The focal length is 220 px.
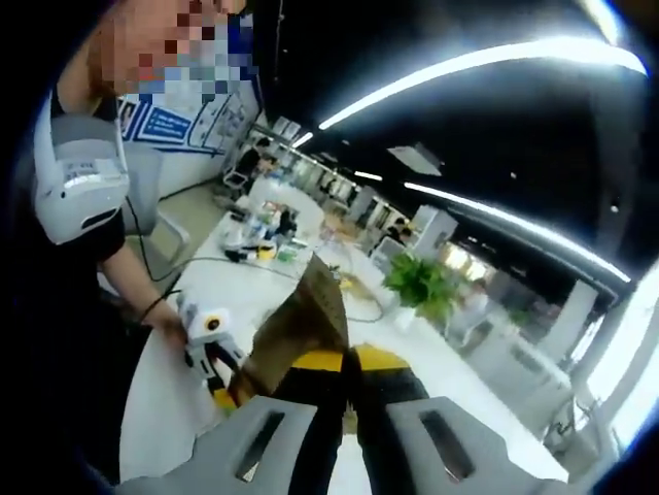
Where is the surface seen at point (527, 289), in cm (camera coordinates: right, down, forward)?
(414.1, 94.8, 367.6)

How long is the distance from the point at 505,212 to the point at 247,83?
18.342 feet

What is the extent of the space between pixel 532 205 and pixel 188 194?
5943 mm

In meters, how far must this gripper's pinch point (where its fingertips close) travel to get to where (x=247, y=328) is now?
0.438

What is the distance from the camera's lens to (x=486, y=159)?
8.604 ft

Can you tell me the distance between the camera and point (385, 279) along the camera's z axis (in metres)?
0.941

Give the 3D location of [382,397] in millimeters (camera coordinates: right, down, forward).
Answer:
(14, 57, 69)

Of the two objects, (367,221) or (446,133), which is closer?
(446,133)

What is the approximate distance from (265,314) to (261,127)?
5.808 meters

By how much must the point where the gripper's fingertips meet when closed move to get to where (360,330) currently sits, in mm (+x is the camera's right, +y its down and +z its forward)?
(39, 240, 617)

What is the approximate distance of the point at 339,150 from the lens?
17.827 feet

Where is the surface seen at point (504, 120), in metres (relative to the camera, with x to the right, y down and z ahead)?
(1.800, -1.462, 1.696)

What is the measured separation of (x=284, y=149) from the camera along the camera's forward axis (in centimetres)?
518.0

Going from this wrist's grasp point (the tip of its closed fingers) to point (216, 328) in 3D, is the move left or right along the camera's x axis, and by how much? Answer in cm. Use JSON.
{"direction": "left", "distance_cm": 20.7}

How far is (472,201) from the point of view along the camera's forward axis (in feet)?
13.097

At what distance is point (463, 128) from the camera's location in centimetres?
236.6

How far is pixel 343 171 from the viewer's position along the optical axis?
5.443m

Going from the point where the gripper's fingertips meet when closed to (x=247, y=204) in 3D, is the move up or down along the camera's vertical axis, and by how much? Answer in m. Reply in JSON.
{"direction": "up", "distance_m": 0.338}

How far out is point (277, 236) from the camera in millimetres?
967

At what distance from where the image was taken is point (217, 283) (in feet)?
1.776

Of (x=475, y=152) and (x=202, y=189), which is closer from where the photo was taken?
(x=475, y=152)

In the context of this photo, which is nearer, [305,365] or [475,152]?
[305,365]

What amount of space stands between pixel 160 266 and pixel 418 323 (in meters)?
1.470

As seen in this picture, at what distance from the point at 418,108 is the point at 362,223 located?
10.944 feet

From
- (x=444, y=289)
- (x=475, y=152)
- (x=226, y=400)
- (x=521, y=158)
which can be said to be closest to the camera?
(x=226, y=400)

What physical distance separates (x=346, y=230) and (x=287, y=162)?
14.620 ft

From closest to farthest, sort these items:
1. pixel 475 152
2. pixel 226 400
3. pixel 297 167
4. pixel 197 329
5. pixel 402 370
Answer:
pixel 402 370 < pixel 226 400 < pixel 197 329 < pixel 475 152 < pixel 297 167
